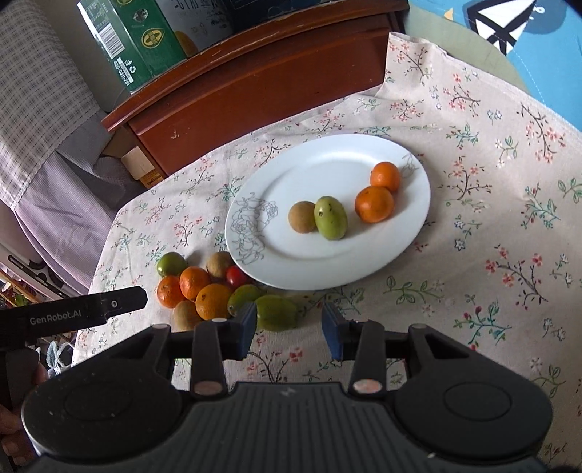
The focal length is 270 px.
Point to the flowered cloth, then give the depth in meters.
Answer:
[473,255], 0.174 meters

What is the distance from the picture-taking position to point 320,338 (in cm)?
18.7

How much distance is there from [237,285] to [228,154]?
0.245 meters

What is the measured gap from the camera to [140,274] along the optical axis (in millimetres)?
320

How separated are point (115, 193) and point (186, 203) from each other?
1.089ft

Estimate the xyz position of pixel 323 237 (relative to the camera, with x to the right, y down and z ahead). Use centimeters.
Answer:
(3.2, -0.6, 23.7)

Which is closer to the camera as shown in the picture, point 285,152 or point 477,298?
point 477,298

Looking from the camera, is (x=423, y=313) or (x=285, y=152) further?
(x=285, y=152)

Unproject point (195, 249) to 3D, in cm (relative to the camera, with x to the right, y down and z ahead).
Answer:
(-10.7, 0.5, 30.2)

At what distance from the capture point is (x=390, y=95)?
13.52 inches

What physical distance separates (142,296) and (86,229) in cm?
52.6

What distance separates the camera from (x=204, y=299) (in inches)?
8.52

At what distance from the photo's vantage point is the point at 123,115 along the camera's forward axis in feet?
1.079

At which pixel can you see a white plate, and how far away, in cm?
[327, 262], 21.6 cm

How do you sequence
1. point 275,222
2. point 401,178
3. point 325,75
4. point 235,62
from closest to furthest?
point 401,178 → point 275,222 → point 235,62 → point 325,75

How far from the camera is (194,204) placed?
14.30 inches

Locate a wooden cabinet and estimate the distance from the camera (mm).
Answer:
(255, 91), 352 mm

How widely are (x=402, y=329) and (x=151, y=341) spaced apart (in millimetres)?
155

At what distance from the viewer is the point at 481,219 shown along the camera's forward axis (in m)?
0.184

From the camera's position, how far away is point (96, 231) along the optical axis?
21.81 inches
